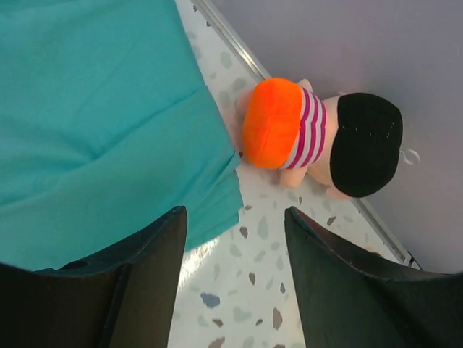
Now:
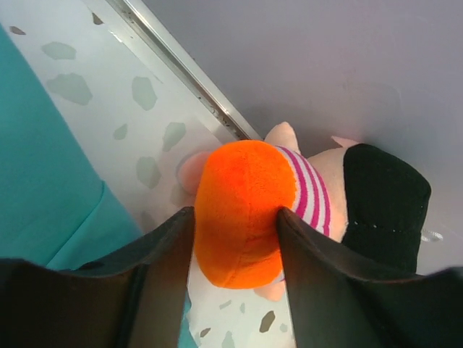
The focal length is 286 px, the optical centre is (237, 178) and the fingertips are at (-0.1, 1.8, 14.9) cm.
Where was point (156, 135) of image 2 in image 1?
[230, 81]
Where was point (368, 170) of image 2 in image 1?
[354, 99]
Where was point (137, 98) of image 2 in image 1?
[222, 62]
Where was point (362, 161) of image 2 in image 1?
[351, 97]
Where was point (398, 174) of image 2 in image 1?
[374, 102]
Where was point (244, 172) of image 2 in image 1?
[272, 92]
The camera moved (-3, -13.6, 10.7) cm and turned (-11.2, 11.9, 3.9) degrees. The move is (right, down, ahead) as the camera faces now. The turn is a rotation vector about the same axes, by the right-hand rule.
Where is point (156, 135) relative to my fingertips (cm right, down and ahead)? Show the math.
Match in image 1: (230, 81)
Lens distortion: small
Corrected for the turn = (230, 81) rotated by (11.2, -11.9, -3.9) degrees = (156, 12)
Shift in y = 12 − 135 = -123 px
Pixels from centre = 12 − 178 = -166 px
Depth = (focal length × move down − pixels from centre × move ahead) ÷ shift = (286 × (-13.6) − (-166) × 10.7) ÷ (-123) = (-3889.6 − (-1776.2)) ÷ (-123) = -2113.4 ÷ (-123) = 17.2 cm
Right of the camera = (x − centre x) × depth ÷ focal length = (156 − 237) × 17.2 ÷ 286 = -4.9 cm
Down from the camera = (y − centre y) × depth ÷ focal length = (135 − 178) × 17.2 ÷ 286 = -2.6 cm
From the fingertips = (right, down, depth) − fingertips = (-4.9, -2.6, 17.2) − (-0.1, 1.8, 14.9) = (-4.8, -4.4, 2.3) cm
Between the fingers? no
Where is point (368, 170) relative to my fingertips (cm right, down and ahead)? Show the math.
Match in image 1: (354, 99)
Lens distortion: small
Corrected for the turn = (354, 99) rotated by (11.2, -11.9, -3.9) degrees = (288, 35)
Shift in y = 35 − 170 = -135 px
Pixels from centre = 35 − 178 = -143 px
Depth = (focal length × move down − pixels from centre × move ahead) ÷ shift = (286 × (-13.6) − (-143) × 10.7) ÷ (-135) = (-3889.6 − (-1530.1)) ÷ (-135) = -2359.5 ÷ (-135) = 17.5 cm
Right of the camera = (x − centre x) × depth ÷ focal length = (368 − 237) × 17.5 ÷ 286 = 8.0 cm
Down from the camera = (y − centre y) × depth ÷ focal length = (170 − 178) × 17.5 ÷ 286 = -0.5 cm
From the fingertips = (right, down, depth) − fingertips = (8.0, -0.5, 17.5) − (-0.1, 1.8, 14.9) = (8.1, -2.3, 2.6) cm
Between the fingers? no
